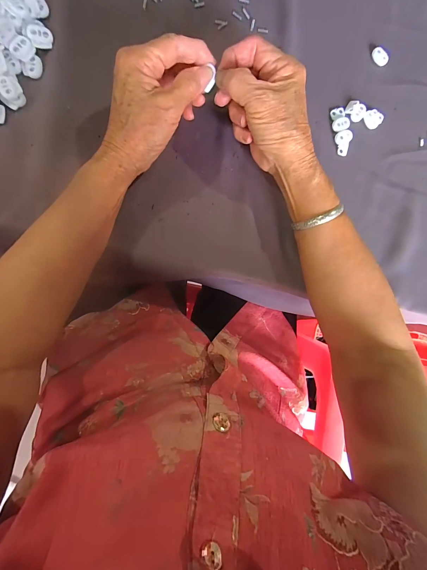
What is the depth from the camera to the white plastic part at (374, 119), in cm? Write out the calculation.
Edge pixels: (379, 111), (366, 128)
Actual span across the view ≈ 2.6 cm
Apparent span = √((379 - 366)² + (128 - 111)²) = 21 px
Focal length ≈ 270 px
Depth = focal length × actual span / apparent span = 270 × 2.6 / 21 = 33.4 cm
